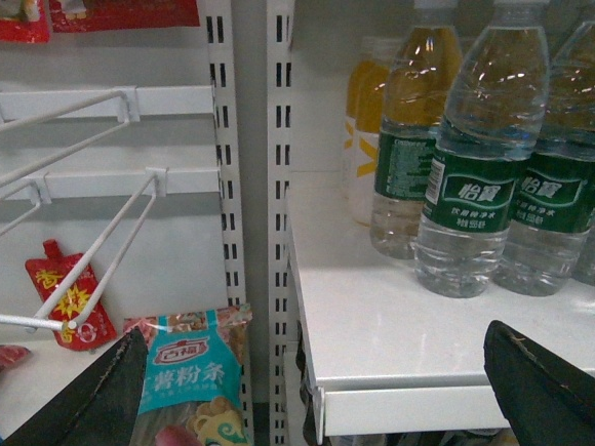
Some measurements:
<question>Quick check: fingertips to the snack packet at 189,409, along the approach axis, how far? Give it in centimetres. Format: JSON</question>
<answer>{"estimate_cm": 24.6}</answer>
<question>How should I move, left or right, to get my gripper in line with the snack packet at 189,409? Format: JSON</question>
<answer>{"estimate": "left"}</answer>
